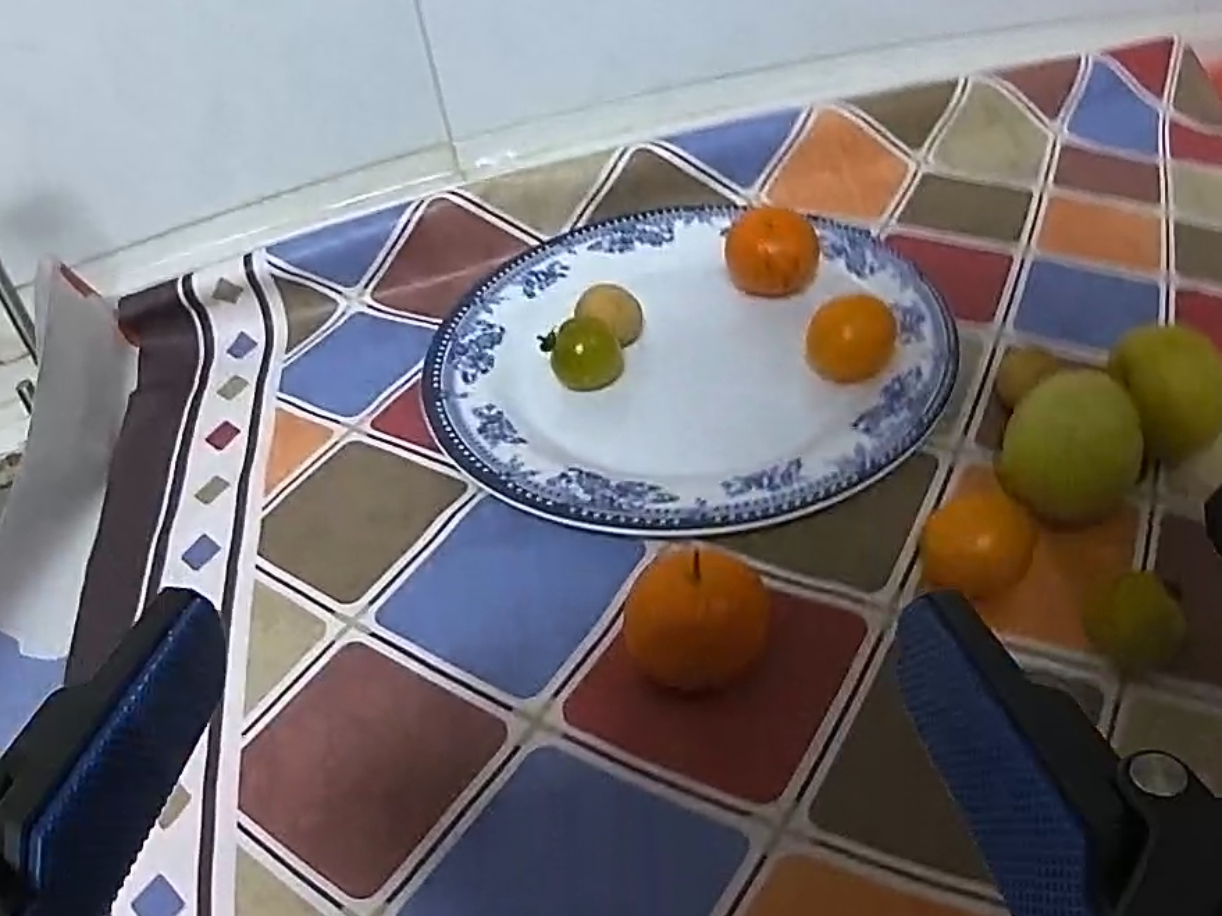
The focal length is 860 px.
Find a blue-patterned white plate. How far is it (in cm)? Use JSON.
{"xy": [719, 432], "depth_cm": 31.1}
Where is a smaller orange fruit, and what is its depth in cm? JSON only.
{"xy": [773, 250], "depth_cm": 36.0}
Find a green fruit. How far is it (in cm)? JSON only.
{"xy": [1066, 464], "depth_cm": 22.9}
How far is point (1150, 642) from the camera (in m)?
0.184
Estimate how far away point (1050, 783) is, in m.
0.065
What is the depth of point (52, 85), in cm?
37.1
